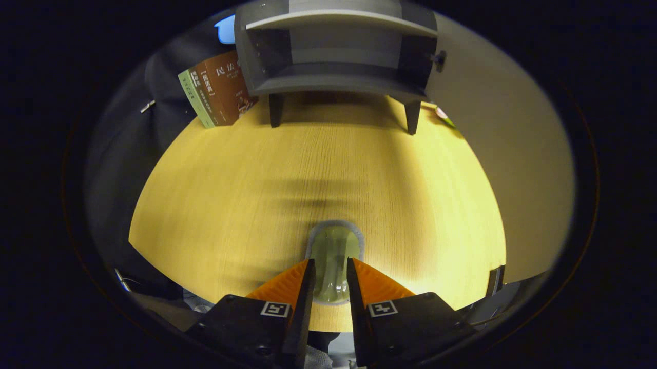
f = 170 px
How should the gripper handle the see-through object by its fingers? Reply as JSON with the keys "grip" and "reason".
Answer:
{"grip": "close slowly and squeeze gently", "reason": "it is see-through and may be easy to crush or break"}
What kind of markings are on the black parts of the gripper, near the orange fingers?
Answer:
Each side has a small square black-and-white marker on it.
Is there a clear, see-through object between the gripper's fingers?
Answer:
Yes, a transparent object with a rounded end is between the fingers.
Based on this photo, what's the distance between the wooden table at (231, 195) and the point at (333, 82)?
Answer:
About 195 mm apart.
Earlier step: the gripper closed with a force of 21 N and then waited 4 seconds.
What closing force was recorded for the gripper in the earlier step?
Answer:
21 N
